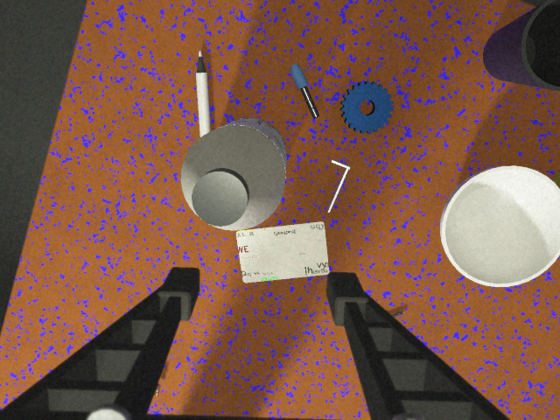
From the look of it, the plug at <302, 85> is 17.8 inches from the camera.
The estimated distance from the gear at <377, 111> to the spot at <319, 50> is 3.0 inches.
The camera is separated from the hex key at <339, 184> by 18.8 inches.
The Euclidean distance from the pen at <203, 97> to the card at <283, 252> measures 6.5 inches.
Between the bottle at <226, 185> and the cup at <556, 45>, the one closer to the camera is the bottle.
The bowl at <505, 226> is at a depth of 19.0 inches.
